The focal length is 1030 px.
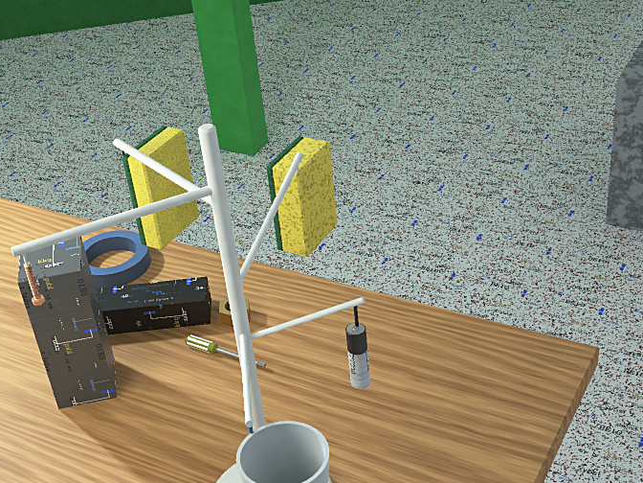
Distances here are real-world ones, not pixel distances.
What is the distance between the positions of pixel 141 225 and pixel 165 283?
1.191 ft

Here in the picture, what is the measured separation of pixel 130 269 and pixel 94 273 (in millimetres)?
51

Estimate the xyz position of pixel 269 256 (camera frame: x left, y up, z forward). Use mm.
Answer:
(151, -43, 2980)

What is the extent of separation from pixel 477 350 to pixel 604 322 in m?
1.448

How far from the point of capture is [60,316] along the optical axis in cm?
116.9

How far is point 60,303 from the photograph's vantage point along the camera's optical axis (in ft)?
3.801

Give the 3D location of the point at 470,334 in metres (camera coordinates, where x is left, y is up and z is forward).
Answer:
(-0.184, -0.116, 1.289)

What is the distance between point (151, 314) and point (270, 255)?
165.0 centimetres

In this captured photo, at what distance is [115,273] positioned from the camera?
1.425 metres

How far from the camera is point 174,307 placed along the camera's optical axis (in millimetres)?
1332

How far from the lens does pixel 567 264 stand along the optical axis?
2824 mm

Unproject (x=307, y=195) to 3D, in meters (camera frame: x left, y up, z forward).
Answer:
(0.014, 0.045, 1.011)

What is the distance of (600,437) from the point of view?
90.60 inches

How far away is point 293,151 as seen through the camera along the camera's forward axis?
40.07 inches

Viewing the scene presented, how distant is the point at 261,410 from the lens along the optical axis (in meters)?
1.009

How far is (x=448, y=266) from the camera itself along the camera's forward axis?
2862mm
